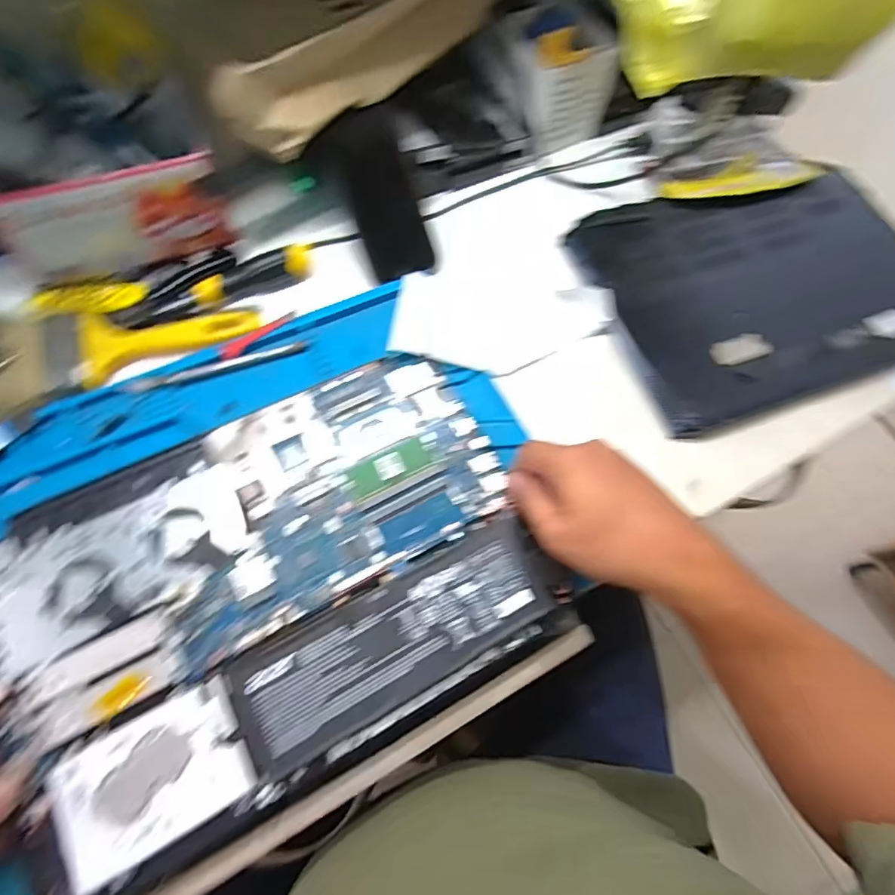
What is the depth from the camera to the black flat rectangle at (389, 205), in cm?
47.4
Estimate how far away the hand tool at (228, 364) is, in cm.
43.6
